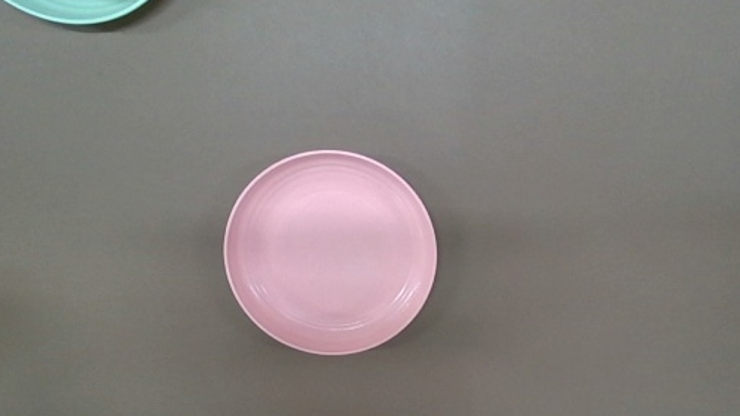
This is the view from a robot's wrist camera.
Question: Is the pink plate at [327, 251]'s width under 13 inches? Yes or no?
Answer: yes

